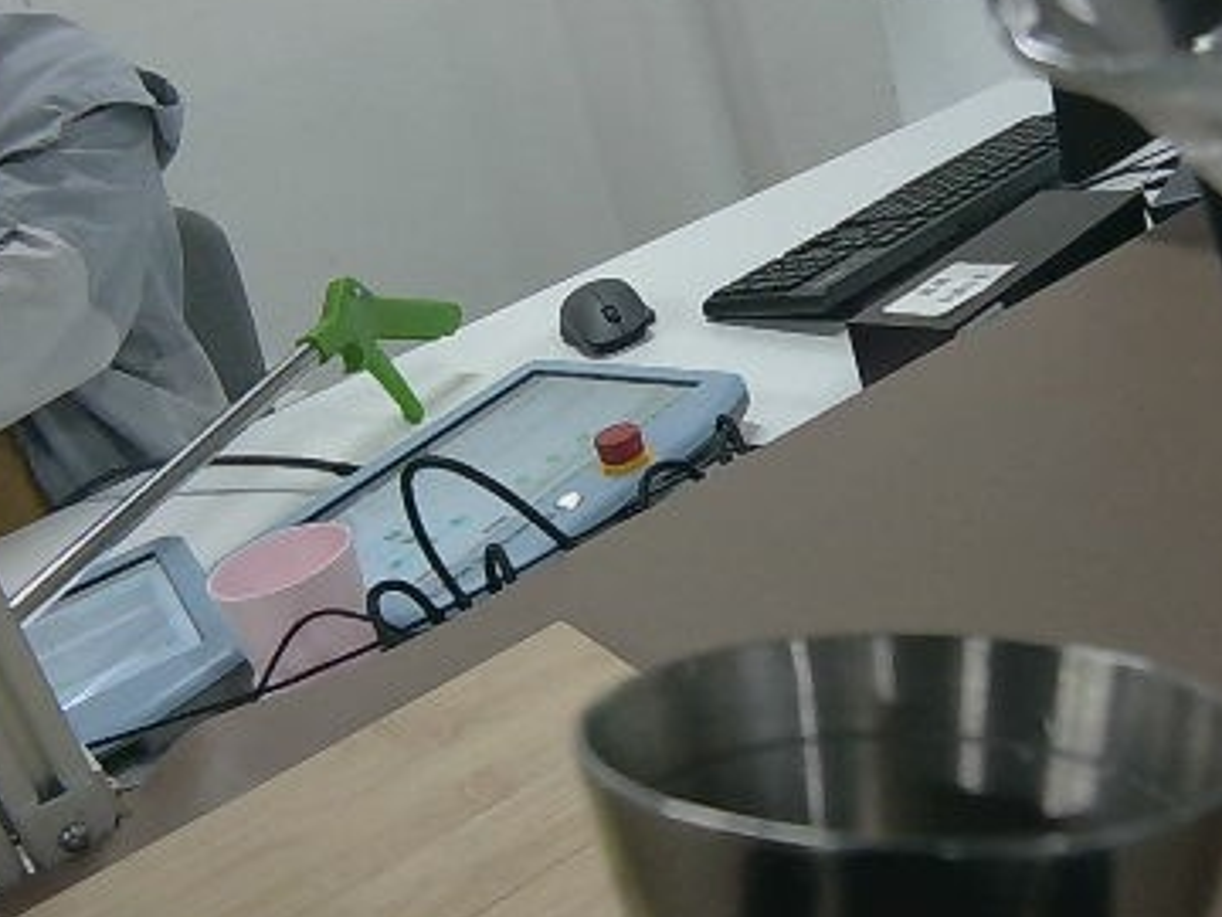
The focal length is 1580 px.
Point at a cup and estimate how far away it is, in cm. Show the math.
Pixel: (300, 572)
Opposite edges: (231, 627), (358, 571)
Apparent size = sqrt((358 - 231)**2 + (627 - 571)**2) = 139 px
Real size ~ 6.9 cm
Depth = focal length * real size / apparent size = 1580 * 6.9 / 139 = 78.4 cm
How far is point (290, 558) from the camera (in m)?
0.819
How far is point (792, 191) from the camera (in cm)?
151.4
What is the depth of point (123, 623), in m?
0.899
